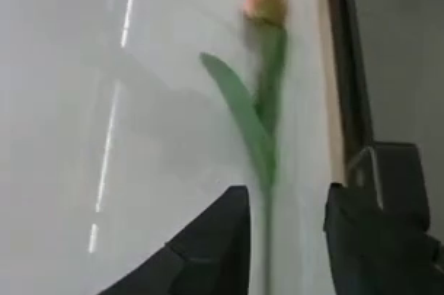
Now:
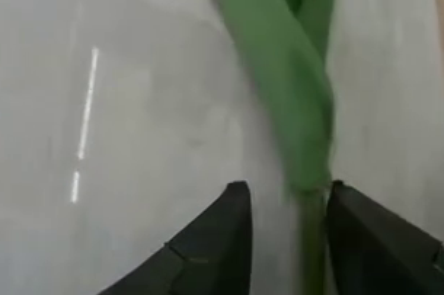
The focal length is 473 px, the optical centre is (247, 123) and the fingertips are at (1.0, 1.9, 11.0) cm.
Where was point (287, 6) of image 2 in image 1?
[256, 114]
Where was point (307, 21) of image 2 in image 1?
[269, 126]
